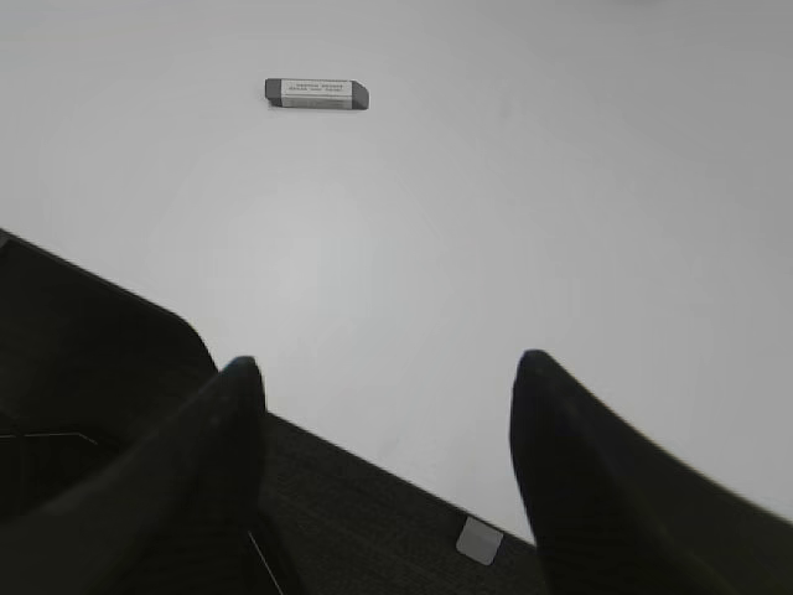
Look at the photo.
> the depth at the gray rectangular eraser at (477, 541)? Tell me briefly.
Looking through the camera, the gray rectangular eraser at (477, 541) is about 36.8 in away.
